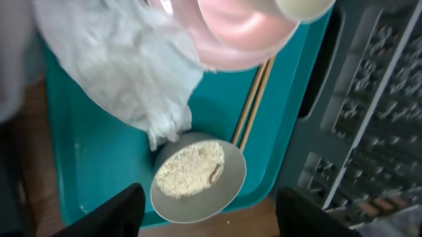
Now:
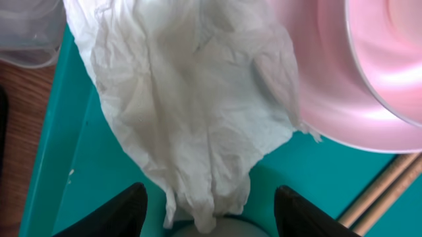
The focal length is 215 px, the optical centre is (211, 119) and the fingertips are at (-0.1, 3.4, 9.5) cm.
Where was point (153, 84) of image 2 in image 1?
[118, 69]
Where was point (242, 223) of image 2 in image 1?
[193, 133]
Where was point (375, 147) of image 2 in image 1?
[245, 66]
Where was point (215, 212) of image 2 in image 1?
[177, 131]
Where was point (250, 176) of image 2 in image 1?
[188, 105]
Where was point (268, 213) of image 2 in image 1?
[206, 123]
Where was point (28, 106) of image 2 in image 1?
[25, 111]
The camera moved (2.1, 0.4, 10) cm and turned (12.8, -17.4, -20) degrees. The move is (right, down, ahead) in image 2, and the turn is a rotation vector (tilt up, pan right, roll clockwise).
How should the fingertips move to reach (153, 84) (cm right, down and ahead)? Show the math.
Match in image 1: (118, 69)
Lens distortion: small
Without the rotation = (118, 69) rotated by (-12.8, 17.4, 20) degrees = (201, 104)
Shift in x = 201 − 153 = 48 px
Pixels from centre = 201 − 211 = -10 px
Depth = (focal length × move right − pixels from centre × move ahead) ÷ shift = (215 × 2.1 − (-10) × 10) ÷ 48 = (451.5 − (-100)) ÷ 48 = 551.5 ÷ 48 = 11.5 cm
Right of the camera = (x − centre x) × depth ÷ focal length = (153 − 211) × 11.5 ÷ 215 = -3.1 cm
Down from the camera = (y − centre y) × depth ÷ focal length = (84 − 119) × 11.5 ÷ 215 = -1.9 cm
From the fingertips = (right, down, depth) − fingertips = (-3.1, -1.9, 11.5) − (-0.1, 3.4, 9.5) = (-3.0, -5.3, 2.0) cm
Between the fingers? no
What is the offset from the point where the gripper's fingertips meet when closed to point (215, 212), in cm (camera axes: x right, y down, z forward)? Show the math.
Match in image 1: (177, 131)
Lens distortion: small
Without the rotation = (177, 131) rotated by (-12.8, 17.4, 20) degrees = (231, 178)
Shift in y = 178 − 212 = -34 px
Pixels from centre = 178 − 119 = 59 px
Depth = (focal length × move down − pixels from centre × move ahead) ÷ shift = (215 × 0.4 − 59 × 10) ÷ (-34) = (86 − 590) ÷ (-34) = -504 ÷ (-34) = 14.8 cm
Right of the camera = (x − centre x) × depth ÷ focal length = (215 − 211) × 14.8 ÷ 215 = 0.3 cm
Down from the camera = (y − centre y) × depth ÷ focal length = (212 − 119) × 14.8 ÷ 215 = 6.4 cm
From the fingertips = (right, down, depth) − fingertips = (0.3, 6.4, 14.8) − (-0.1, 3.4, 9.5) = (0.4, 3.0, 5.3) cm
Between the fingers? no
